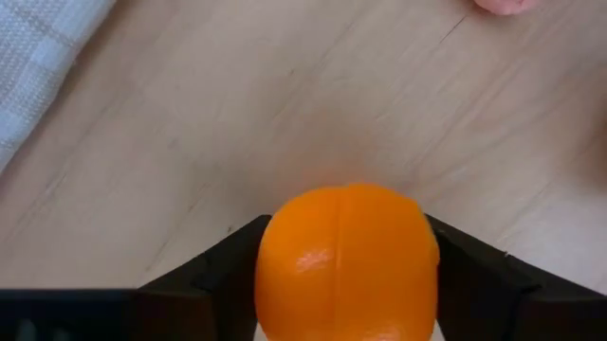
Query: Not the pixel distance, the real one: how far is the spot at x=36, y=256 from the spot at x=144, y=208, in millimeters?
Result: 46
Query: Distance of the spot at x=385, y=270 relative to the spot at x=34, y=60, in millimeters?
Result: 116
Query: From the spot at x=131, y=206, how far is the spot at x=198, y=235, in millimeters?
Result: 26
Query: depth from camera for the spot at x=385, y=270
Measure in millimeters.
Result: 71
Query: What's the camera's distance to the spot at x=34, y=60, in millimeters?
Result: 90
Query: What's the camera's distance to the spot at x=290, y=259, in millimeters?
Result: 74
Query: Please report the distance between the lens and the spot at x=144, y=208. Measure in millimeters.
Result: 110
